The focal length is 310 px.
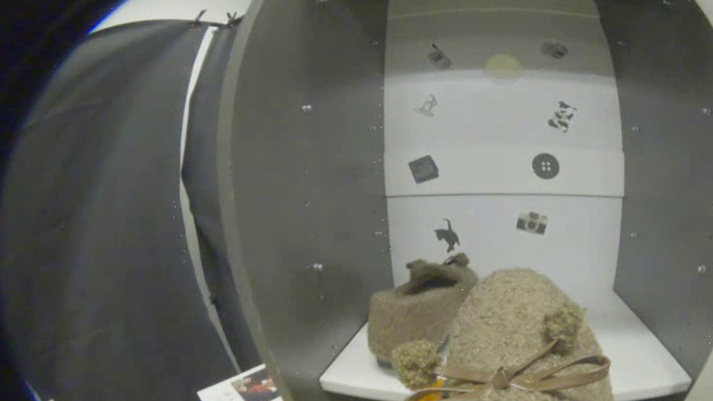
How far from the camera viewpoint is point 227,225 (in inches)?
8.42

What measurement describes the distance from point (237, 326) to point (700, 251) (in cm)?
110.8

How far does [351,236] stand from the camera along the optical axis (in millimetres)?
359

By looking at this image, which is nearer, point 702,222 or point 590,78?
point 702,222

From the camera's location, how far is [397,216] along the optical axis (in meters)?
0.466

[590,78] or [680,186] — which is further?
[590,78]

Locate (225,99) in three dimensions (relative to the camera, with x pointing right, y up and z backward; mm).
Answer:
(-106, 92, -210)

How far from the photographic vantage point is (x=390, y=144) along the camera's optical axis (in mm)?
465

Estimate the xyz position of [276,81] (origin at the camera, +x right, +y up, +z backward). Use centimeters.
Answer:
(-7.7, 12.0, -24.8)

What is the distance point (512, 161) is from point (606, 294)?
0.872ft

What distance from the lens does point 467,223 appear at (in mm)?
422

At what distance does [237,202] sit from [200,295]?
89.4cm

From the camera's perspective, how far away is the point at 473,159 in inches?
16.28

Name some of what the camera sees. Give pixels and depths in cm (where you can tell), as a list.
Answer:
- cabinet shelf [645,361]: 14.4 cm
- smooth ribbon bow [515,380]

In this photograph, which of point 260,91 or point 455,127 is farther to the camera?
point 455,127

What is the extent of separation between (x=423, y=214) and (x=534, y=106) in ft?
0.809

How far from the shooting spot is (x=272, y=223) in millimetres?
244

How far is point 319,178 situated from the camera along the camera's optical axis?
1.010ft
